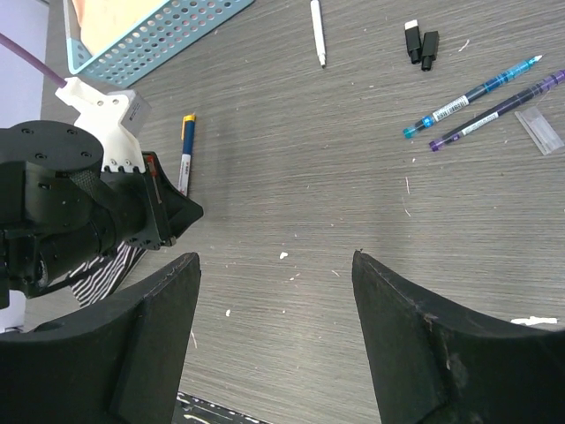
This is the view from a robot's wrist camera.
- nearest to the jaws — the white pen located at (322,56) or the blue-capped pen located at (187,134)?
- The white pen is the nearer one.
- Give me the range from the camera to the black cap located at (430,44).
- About 31.9cm.
- Determine whether the black cap located at (430,44) is positioned to the right of the gripper in the frame. (yes/no)
- Yes.
